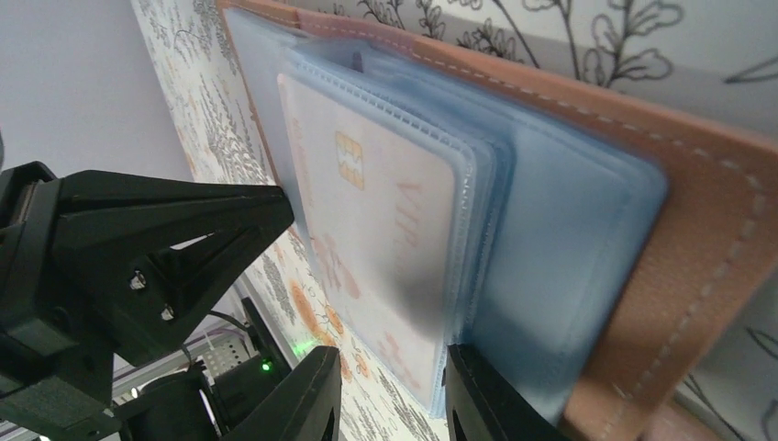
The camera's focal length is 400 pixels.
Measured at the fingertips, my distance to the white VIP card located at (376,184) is 4.4 centimeters.
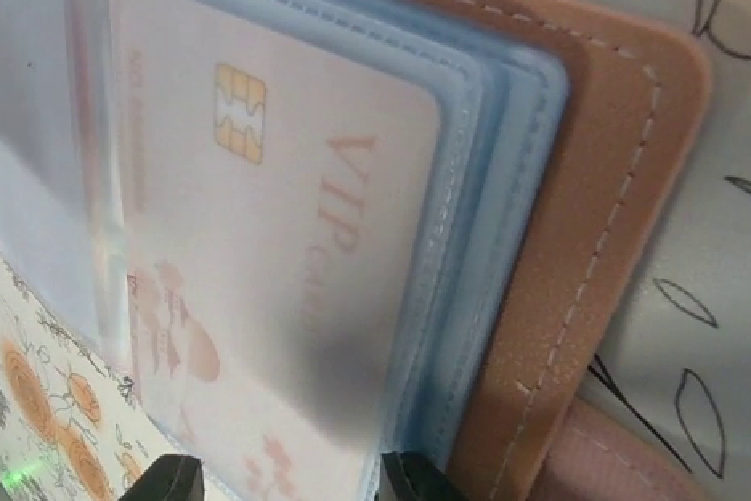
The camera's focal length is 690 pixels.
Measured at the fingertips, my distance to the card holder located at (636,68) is 6.7 centimeters.
